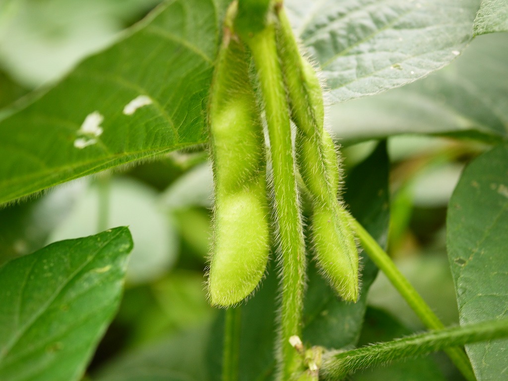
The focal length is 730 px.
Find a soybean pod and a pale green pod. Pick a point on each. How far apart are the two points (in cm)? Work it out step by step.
Soybean pod: at (236, 179), depth ≈ 12.8 cm
Pale green pod: at (318, 168), depth ≈ 12.8 cm
Gap across the image ≈ 1.4 cm
Depth gap = 12.8 − 12.8 = 0.0 cm
Total distance = √(gap across the image² + depth gap²) = √(1.4² + 0.0²) = 1.4 cm
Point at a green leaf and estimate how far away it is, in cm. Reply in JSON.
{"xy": [126, 213], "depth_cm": 27.1}
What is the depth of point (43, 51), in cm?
27.9
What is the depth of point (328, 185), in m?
0.13
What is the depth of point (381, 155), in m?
0.16
